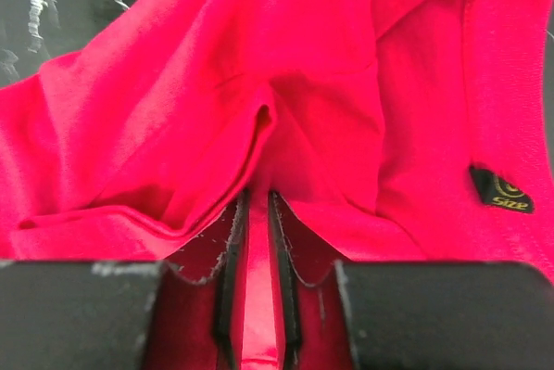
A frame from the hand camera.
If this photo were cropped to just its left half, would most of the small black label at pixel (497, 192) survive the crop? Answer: No.
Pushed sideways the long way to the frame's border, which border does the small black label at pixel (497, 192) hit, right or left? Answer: Left.
